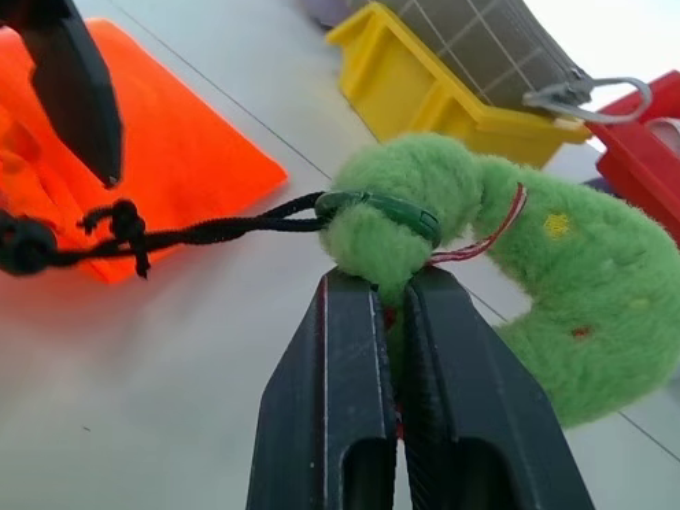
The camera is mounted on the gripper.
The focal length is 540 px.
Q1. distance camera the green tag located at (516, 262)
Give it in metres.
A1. 0.111 metres

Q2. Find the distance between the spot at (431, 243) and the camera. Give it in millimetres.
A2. 92 millimetres

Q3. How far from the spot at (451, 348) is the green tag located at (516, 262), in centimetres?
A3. 4.8 centimetres

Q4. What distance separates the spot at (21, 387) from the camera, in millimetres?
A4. 165 millimetres

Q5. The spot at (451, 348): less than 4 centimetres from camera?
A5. no

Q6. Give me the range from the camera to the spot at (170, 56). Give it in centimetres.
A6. 37.1 centimetres

